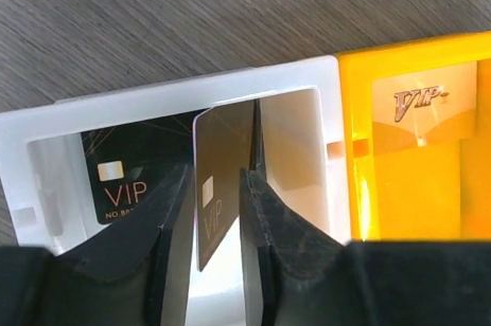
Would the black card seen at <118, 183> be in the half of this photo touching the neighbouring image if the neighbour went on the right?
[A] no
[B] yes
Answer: A
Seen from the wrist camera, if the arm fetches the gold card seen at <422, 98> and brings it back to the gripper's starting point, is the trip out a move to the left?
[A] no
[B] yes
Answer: A
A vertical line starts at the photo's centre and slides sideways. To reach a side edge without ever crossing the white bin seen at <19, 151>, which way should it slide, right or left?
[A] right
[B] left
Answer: A
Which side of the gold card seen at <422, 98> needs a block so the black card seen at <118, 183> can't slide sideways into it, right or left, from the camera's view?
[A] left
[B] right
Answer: A
